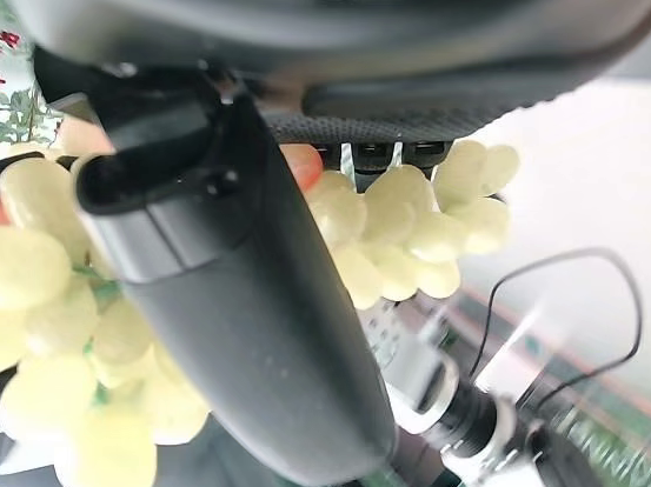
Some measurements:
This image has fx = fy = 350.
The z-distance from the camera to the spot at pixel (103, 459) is 102 mm.
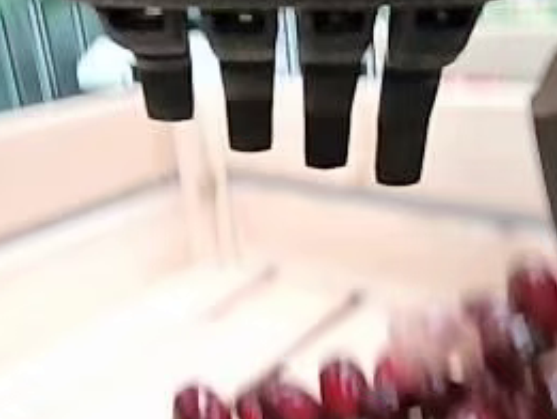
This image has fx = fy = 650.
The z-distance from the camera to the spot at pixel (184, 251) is 421 mm.
